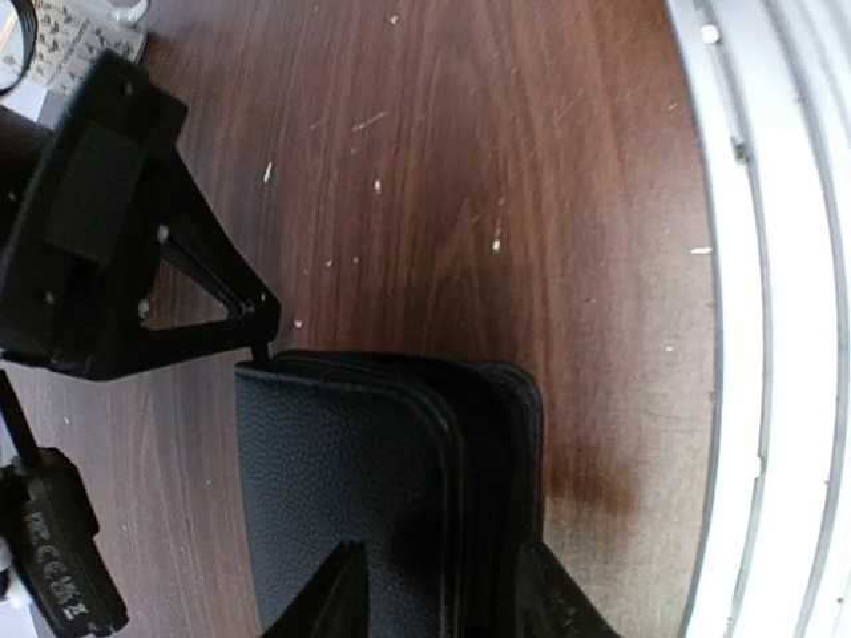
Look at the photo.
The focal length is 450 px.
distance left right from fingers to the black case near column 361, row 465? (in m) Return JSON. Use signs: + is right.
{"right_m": -0.022}
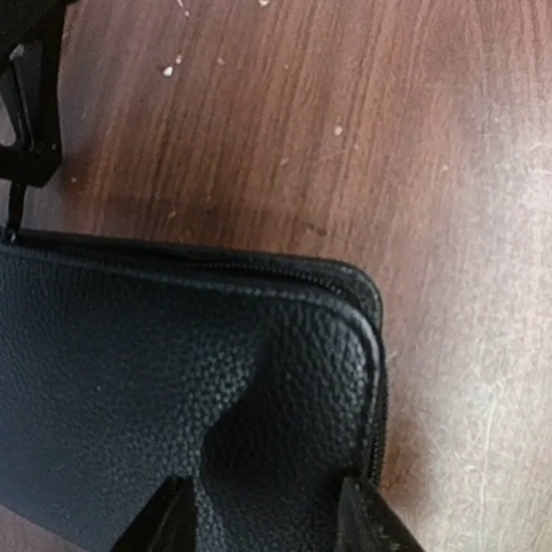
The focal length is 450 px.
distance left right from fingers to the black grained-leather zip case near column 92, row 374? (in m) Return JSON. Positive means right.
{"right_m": -0.047}
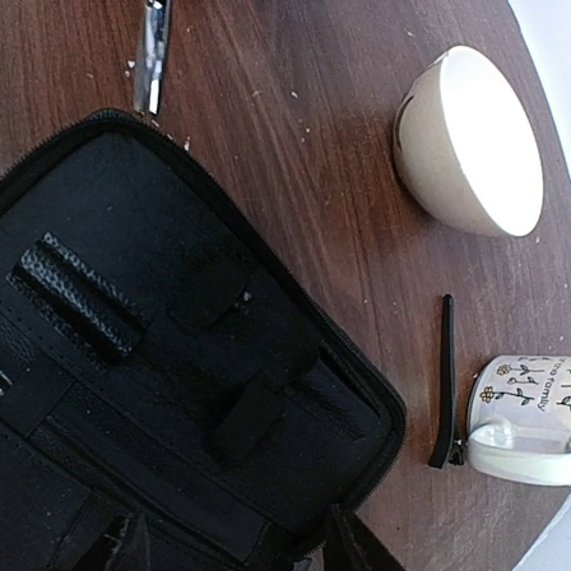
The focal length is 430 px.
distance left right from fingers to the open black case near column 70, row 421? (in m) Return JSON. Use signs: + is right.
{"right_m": -0.063}
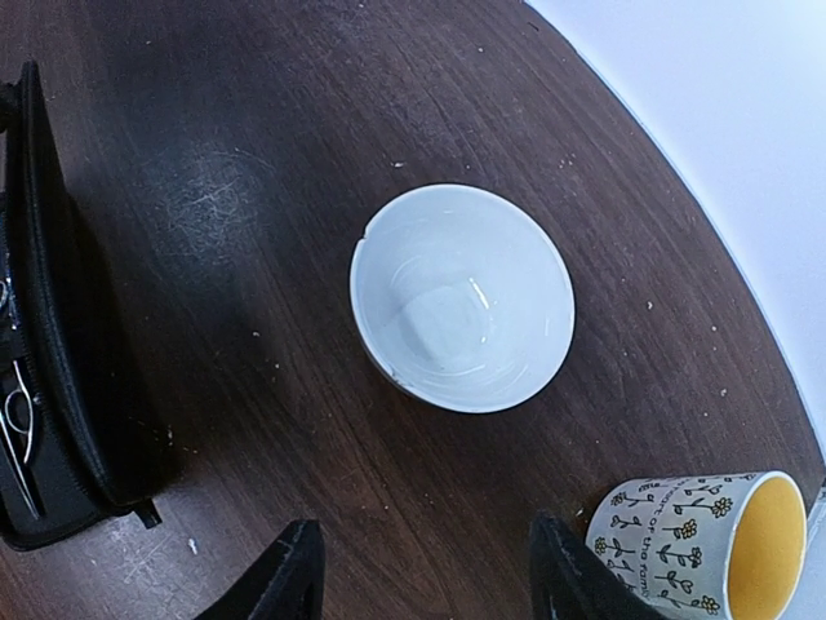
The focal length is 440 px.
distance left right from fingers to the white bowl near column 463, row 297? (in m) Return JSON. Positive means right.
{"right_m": 0.025}
